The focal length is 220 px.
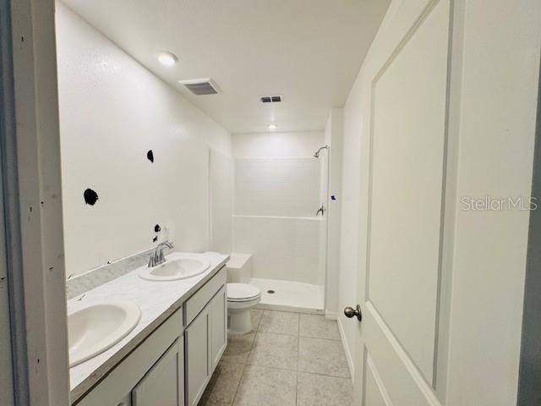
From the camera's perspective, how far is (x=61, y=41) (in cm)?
102

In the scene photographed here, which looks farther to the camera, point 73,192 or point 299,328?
point 299,328

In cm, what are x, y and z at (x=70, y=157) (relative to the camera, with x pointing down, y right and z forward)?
(-23, -100, 109)

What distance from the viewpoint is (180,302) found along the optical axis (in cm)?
113

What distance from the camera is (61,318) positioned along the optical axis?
37 cm

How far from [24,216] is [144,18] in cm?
132

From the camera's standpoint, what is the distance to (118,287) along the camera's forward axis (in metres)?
1.23

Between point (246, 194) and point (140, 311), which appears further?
point (246, 194)

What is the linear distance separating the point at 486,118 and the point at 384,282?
55 cm

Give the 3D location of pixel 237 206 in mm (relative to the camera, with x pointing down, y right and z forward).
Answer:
(59, -519, 3379)

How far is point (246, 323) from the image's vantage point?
7.22 ft

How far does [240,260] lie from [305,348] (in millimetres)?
1370

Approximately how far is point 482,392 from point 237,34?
1645 millimetres

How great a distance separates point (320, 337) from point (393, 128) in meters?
2.16

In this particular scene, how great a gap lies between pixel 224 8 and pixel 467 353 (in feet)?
5.03

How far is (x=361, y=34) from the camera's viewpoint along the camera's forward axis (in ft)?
4.09

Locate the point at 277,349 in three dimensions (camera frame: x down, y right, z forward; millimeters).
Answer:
(1333, 65, 1976)

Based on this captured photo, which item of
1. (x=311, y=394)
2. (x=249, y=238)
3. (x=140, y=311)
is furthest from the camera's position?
(x=249, y=238)

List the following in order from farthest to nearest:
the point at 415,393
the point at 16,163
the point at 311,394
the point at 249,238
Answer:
the point at 249,238 → the point at 311,394 → the point at 415,393 → the point at 16,163

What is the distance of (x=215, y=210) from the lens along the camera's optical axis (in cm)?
266

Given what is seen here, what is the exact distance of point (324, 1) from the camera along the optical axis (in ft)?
3.43

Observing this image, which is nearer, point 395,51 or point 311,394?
point 395,51

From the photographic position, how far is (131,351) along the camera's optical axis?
827 mm
